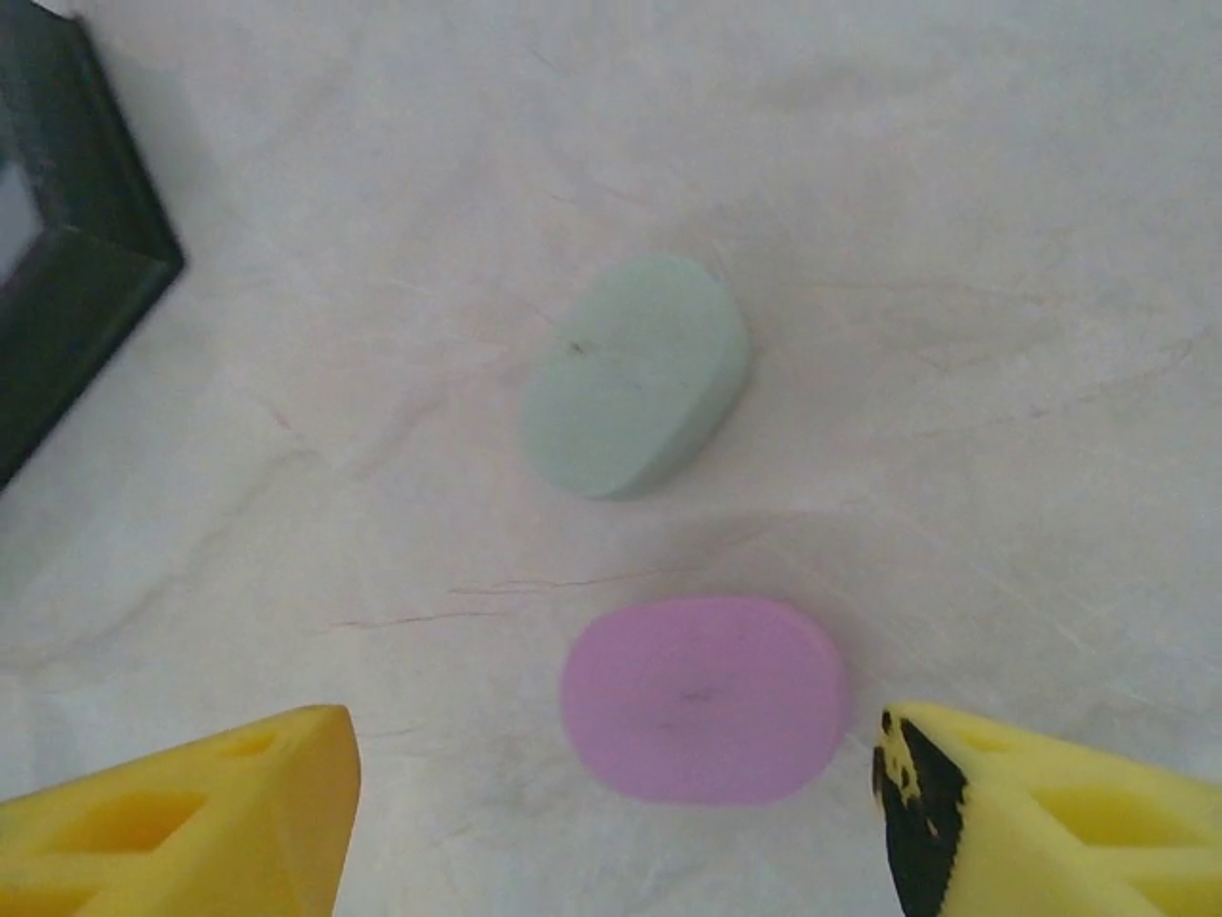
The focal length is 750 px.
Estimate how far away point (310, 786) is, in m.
0.080
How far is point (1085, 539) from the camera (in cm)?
14.3
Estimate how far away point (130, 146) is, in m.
0.311
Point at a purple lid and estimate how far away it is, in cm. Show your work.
Pixel: (697, 702)
Opposite edges: (562, 701), (846, 701)
Apparent span = 846 - 562 = 284 px
Real span ≈ 6.0 cm
Depth = focal length · real span / apparent span = 750 · 6.0 / 284 = 15.8 cm
